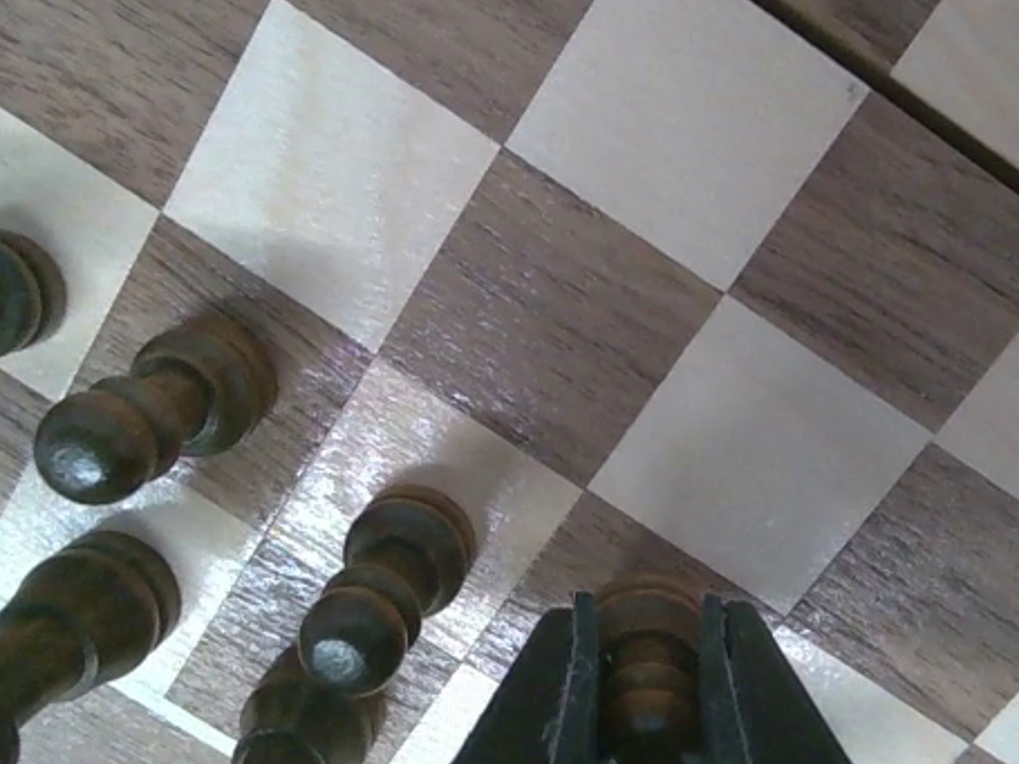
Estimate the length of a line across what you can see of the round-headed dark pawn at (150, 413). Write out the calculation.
Actual size: about 2.7 cm
Edge pixels: (38, 470), (264, 357)
Size in the image = sqrt((264 - 38)^2 + (470 - 357)^2) = 253 px
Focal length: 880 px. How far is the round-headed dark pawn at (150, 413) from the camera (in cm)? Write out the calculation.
Depth = focal length * actual size / size in the image = 880 * 2.7 / 253 = 9.4 cm
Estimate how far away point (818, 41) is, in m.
0.10
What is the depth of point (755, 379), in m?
0.10
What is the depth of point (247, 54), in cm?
9.9
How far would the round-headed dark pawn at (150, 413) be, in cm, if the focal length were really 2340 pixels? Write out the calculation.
Depth = focal length * actual size / size in the image = 2340 * 2.7 / 253 = 25.0 cm
